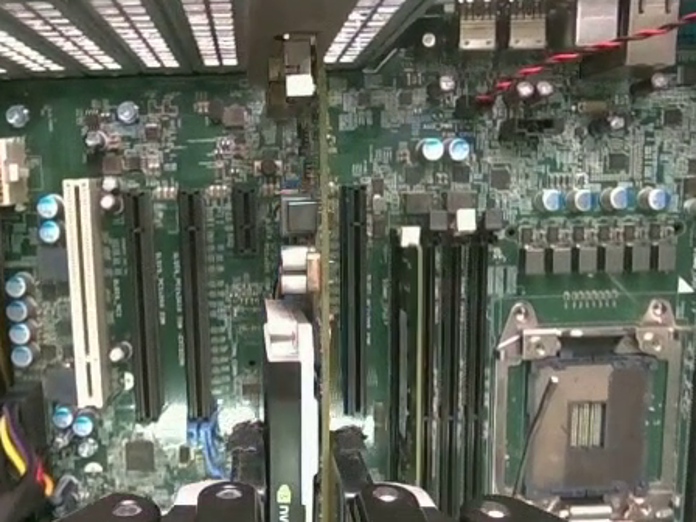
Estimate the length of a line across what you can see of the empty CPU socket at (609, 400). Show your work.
True size ≈ 7.7 cm
Edge pixels: (493, 398), (677, 402)
Size in the image = √((677 - 493)² + (402 - 398)²) = 184 px
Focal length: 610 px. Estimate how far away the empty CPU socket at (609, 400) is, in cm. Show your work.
Distance from the camera = focal length × true size / size in the image = 610 × 7.7 / 184 = 25.5 cm
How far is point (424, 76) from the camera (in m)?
0.230
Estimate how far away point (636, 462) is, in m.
0.250
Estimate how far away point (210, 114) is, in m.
0.231
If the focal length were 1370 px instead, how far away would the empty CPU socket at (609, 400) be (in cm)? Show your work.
Distance from the camera = focal length × true size / size in the image = 1370 × 7.7 / 184 = 57.3 cm
